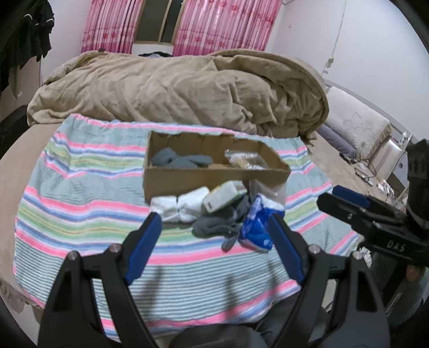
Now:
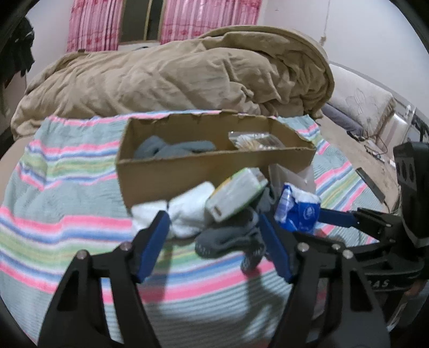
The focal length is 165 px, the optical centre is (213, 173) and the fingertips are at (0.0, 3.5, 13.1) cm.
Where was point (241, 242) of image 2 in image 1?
[223, 228]
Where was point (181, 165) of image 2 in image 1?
[188, 174]
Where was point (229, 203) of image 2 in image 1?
[217, 201]
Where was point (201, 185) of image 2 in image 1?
[200, 188]
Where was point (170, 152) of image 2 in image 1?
[181, 163]
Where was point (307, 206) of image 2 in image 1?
[272, 211]
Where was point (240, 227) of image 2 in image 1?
[223, 219]
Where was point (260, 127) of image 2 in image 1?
[251, 148]
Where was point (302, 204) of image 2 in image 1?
[268, 209]
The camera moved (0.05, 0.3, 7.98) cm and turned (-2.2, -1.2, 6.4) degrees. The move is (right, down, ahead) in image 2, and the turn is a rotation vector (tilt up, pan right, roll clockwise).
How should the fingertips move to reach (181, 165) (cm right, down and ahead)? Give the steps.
In image 1: (188, 174)
Lens distortion: too large to triangulate
Depth ≈ 14.6 cm
Right of the camera = (x − centre x) × depth / focal length = (181 − 213) × 14.6 / 165 = -2.8 cm
Down from the camera = (y − centre y) × depth / focal length = (165 − 173) × 14.6 / 165 = -0.7 cm
Offset = (right, down, depth) − fingertips = (-2.8, -0.7, 14.6) − (0.0, 3.5, 13.1) = (-2.8, -4.2, 1.5) cm
Would the fingertips close on that exact spot? no
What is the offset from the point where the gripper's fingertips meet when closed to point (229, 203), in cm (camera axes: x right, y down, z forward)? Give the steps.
In image 1: (217, 201)
Lens distortion: small
Corrected for the turn = (217, 201) rotated by (2.2, 1.2, -6.4) degrees = (223, 194)
Disparity in y = 194 − 203 = -9 px, too small to triangulate
Depth ≈ 12.2 cm
Right of the camera = (x − centre x) × depth / focal length = (229 − 213) × 12.2 / 165 = 1.2 cm
Down from the camera = (y − centre y) × depth / focal length = (203 − 173) × 12.2 / 165 = 2.2 cm
Offset = (right, down, depth) − fingertips = (1.2, 2.2, 12.2) − (0.0, 3.5, 13.1) = (1.2, -1.3, -0.9) cm
Would the fingertips close on that exact spot? maybe
